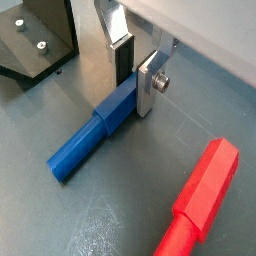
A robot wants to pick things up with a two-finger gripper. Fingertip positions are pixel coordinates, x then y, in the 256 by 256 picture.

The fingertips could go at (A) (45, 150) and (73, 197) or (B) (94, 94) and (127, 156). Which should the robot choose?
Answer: B

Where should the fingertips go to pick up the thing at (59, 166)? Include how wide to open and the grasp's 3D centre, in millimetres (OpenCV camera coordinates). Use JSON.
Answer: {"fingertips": [[90, 105], [126, 142]], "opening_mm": 43, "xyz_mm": [-16, -3, 136]}

